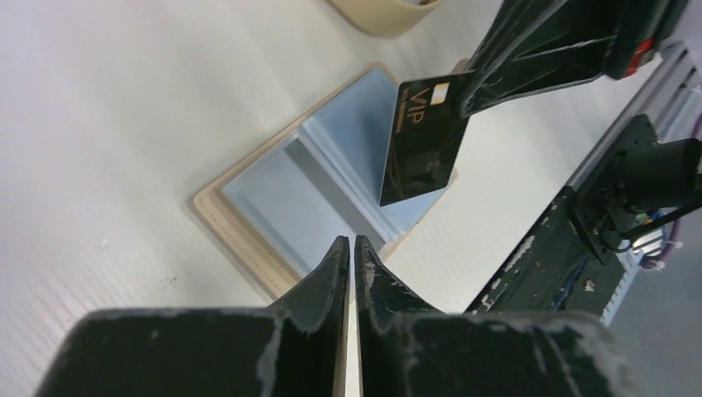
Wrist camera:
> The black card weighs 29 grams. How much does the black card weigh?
The black card weighs 29 grams.
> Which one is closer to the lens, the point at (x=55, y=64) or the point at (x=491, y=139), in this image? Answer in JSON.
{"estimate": "point at (x=55, y=64)"}
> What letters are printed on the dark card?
VIP
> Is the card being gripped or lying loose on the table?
Being gripped
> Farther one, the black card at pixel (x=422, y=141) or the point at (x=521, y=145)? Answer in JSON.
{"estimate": "point at (x=521, y=145)"}
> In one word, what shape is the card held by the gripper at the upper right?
Rectangular
